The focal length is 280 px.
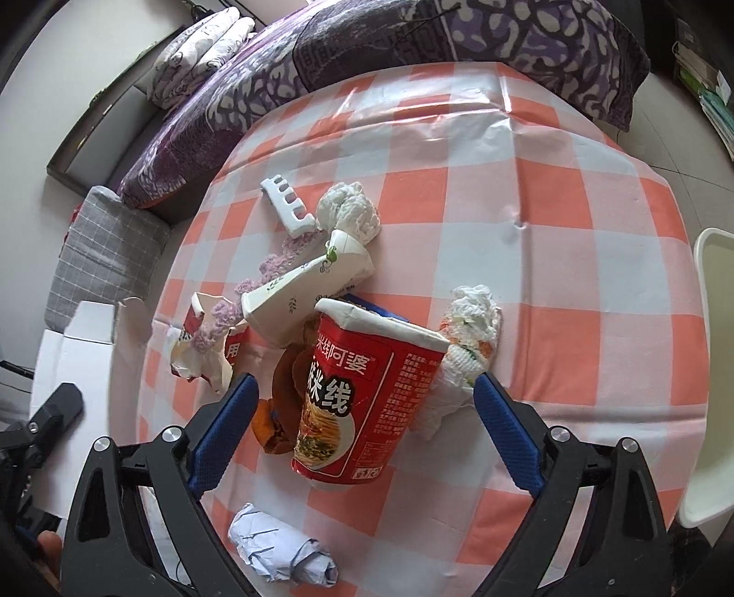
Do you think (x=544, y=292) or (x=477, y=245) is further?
(x=477, y=245)

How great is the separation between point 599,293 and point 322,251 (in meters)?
0.21

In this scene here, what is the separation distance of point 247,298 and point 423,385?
0.335ft

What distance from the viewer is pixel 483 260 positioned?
0.17 metres

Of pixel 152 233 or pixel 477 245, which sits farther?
pixel 152 233

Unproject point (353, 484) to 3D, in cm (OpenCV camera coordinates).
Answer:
(-0.7, 9.6, 12.5)

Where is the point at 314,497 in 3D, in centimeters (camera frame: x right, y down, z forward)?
(-3.8, 14.1, 16.4)

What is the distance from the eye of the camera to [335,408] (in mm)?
116

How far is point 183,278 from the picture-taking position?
340 millimetres

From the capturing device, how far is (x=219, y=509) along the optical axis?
0.19m

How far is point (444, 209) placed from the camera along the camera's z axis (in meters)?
0.19

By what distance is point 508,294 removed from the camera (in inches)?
6.12

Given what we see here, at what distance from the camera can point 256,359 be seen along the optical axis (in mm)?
228

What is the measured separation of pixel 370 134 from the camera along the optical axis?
0.25 metres

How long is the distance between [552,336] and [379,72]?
0.41 m

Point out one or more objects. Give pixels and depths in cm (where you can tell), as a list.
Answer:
- red noodle cup [357,391]: 11.5 cm
- torn red wrapper [188,358]: 20.3 cm
- cream paper carton [303,289]: 15.2 cm
- crumpled paper ball [279,551]
- white bin [715,392]

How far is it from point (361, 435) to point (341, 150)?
261 millimetres

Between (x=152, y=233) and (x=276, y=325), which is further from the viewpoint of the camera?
(x=152, y=233)
